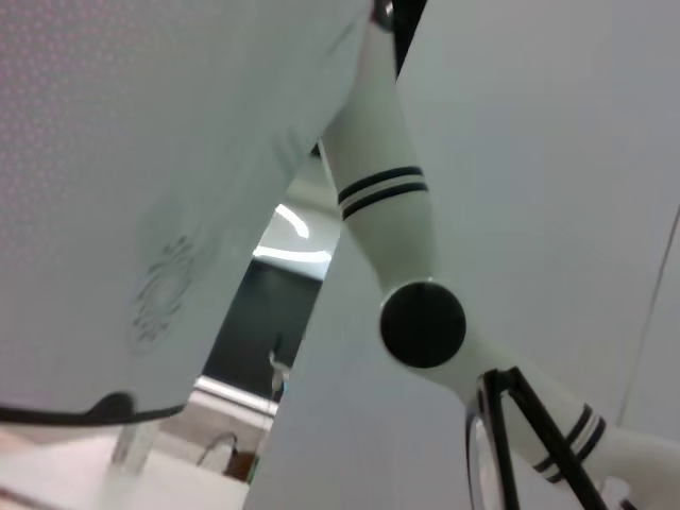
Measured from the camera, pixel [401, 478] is 29in away.
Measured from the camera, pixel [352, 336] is 31in away.
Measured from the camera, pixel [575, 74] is 32in away.
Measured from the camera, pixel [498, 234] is 31in away.
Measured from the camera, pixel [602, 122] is 32in away.
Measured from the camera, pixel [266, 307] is 152in away.
